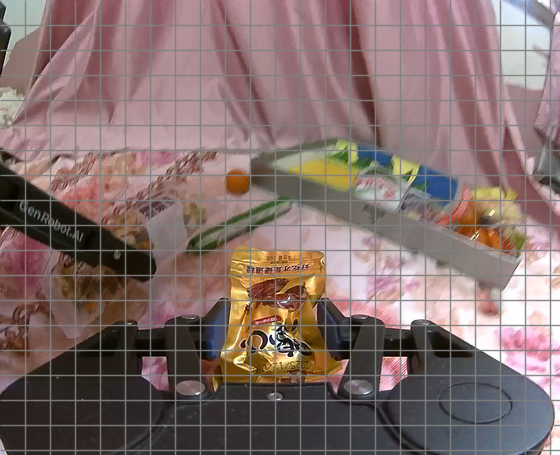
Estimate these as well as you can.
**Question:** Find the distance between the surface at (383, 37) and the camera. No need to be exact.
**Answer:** Close to 16 in.

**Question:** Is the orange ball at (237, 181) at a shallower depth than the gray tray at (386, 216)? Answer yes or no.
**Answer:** no

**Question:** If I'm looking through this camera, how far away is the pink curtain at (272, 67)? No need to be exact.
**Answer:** It's about 19 in away.

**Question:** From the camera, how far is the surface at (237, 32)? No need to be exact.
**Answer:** The depth is 17 in.

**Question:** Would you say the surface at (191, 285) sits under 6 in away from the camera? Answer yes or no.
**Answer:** no

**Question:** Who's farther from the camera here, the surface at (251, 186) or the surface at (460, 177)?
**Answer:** Looks like the surface at (460, 177).

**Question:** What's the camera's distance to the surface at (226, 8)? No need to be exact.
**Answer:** Approximately 16 in.

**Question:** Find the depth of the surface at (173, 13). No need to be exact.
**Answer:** The surface at (173, 13) sits about 19 in away.

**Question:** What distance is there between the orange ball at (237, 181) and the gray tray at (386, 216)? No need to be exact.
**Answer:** It's about 7 in.

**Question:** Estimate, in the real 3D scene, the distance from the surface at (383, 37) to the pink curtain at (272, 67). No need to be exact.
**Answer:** Close to 8 in.

